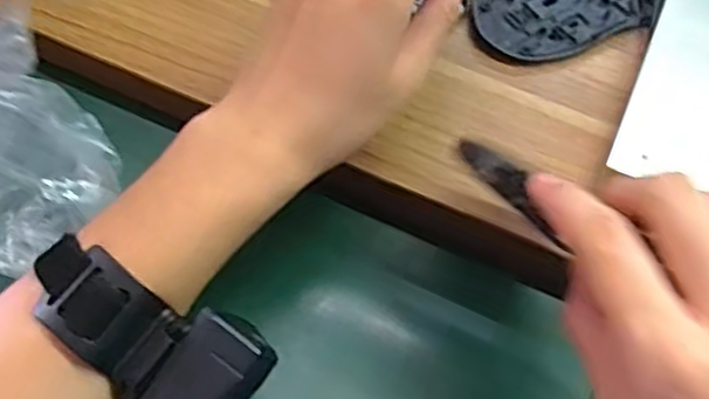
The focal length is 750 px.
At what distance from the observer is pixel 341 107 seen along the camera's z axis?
32.1cm

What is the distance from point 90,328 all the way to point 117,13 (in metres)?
0.217

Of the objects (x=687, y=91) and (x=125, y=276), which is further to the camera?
(x=687, y=91)

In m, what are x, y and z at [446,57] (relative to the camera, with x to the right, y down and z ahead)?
(0.053, -0.082, 0.431)

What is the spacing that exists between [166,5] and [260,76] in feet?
0.494

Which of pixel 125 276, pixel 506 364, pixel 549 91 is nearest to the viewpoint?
pixel 125 276

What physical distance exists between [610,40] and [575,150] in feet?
0.297

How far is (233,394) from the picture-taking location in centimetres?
30.0

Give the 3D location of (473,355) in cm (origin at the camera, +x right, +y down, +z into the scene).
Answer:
(5.7, 7.5, 37.8)

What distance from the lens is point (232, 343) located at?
11.69 inches

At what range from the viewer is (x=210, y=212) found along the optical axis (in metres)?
0.311

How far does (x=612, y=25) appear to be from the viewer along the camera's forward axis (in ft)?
1.479

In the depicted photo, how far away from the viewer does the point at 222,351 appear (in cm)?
29.8

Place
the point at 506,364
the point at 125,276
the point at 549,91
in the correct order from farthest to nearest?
the point at 549,91 → the point at 506,364 → the point at 125,276

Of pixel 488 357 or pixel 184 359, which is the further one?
pixel 488 357

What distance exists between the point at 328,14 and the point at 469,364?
0.182 m

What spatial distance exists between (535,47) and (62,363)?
0.995ft

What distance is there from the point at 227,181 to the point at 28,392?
0.364ft

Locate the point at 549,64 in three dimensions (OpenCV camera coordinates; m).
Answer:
(0.114, -0.079, 0.440)

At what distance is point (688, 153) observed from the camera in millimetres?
379

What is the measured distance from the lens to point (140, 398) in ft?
0.992

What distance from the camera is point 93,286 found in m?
0.296

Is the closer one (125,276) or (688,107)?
(125,276)
